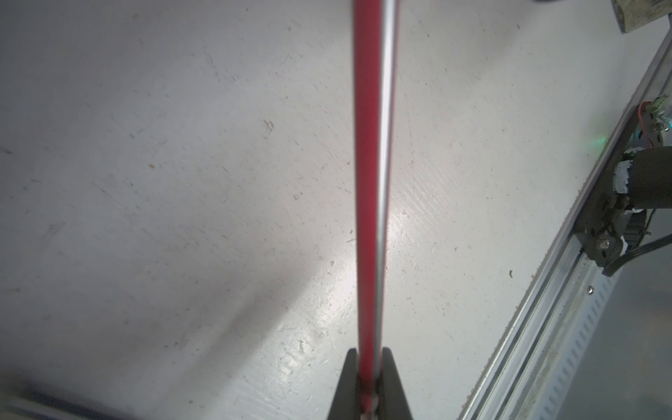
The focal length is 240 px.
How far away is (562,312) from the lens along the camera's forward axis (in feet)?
0.832

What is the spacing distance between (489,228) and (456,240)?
0.038 meters

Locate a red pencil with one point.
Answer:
(367, 182)

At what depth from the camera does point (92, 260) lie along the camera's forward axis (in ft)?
0.339

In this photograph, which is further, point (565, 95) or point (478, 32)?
point (565, 95)

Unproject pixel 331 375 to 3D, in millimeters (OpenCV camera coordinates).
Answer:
(-16, 89, 151)

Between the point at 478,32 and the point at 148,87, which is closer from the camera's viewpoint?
the point at 148,87

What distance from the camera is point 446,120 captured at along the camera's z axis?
179mm

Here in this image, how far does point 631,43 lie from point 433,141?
0.334m

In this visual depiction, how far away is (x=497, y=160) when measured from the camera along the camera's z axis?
20.4 cm

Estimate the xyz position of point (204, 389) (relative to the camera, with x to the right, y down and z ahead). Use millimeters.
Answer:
(-80, 80, 122)

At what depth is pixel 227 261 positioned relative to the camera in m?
0.124

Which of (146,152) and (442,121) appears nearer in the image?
(146,152)

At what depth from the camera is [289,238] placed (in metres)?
0.136

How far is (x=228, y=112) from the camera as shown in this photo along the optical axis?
12.1cm

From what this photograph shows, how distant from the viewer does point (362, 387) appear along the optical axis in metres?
0.078

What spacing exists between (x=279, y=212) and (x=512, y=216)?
203 mm

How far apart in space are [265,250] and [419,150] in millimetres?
122
